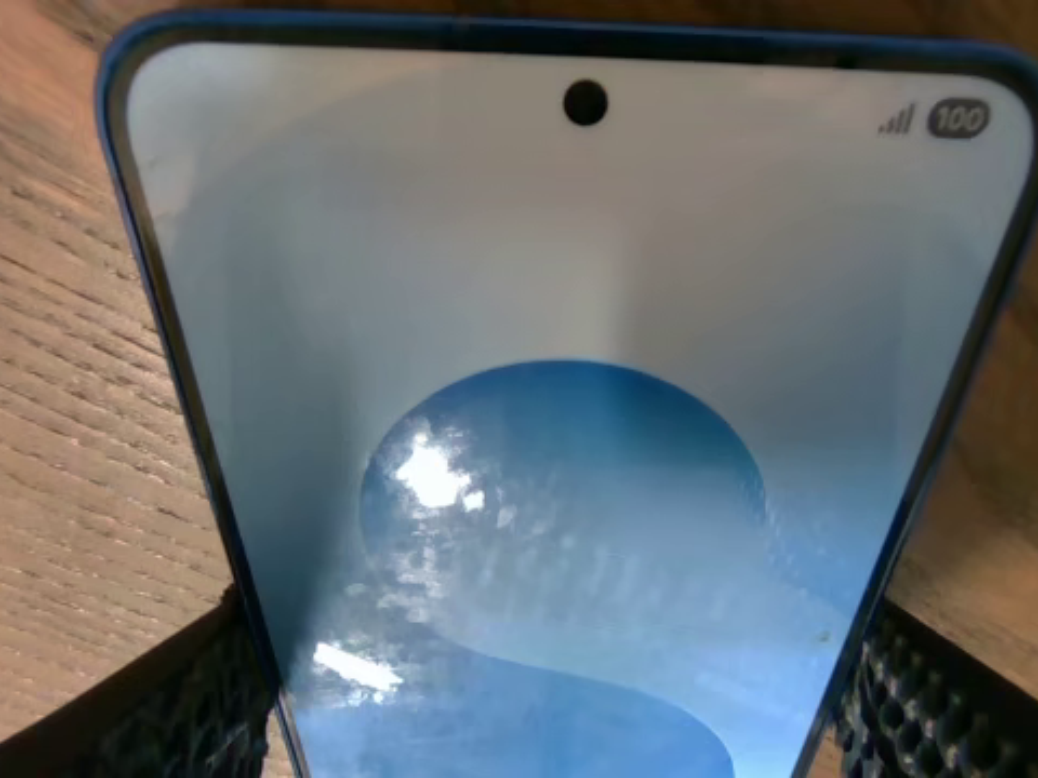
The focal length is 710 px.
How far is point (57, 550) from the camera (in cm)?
8.9
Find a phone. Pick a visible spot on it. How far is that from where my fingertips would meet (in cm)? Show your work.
Where the fingertips would meet: at (554, 638), depth ≈ 9.5 cm
Phone: at (578, 303), depth ≈ 6.7 cm
Ahead = object depth − fingertip depth = 6.7 − 9.5 = -2.8 cm
Right of the fingertips ≈ 0.3 cm
Down from the fingertips ≈ -4.2 cm
Straight-line distance = √(ahead² + right² + down²) = √((-2.8)² + 0.3² + (-4.2)²) = 5.1 cm
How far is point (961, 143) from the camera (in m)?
0.060
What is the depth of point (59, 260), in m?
0.068
